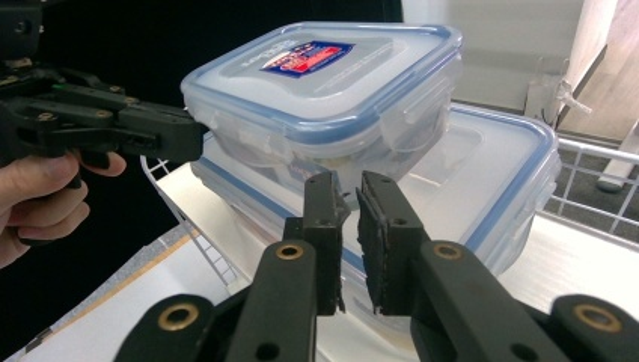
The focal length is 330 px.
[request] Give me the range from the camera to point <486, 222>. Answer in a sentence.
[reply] Point <486, 222> sits about 0.130 m away.
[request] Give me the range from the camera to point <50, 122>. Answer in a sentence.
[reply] Point <50, 122> sits about 0.152 m away.
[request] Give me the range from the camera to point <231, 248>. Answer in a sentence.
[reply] Point <231, 248> sits about 0.239 m away.
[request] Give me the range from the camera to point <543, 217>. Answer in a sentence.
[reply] Point <543, 217> sits about 0.201 m away.
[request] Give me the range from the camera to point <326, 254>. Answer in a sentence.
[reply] Point <326, 254> sits about 0.075 m away.
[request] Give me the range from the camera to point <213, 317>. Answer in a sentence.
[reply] Point <213, 317> sits about 0.052 m away.
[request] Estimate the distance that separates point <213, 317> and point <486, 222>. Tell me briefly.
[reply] Close to 0.114 m.
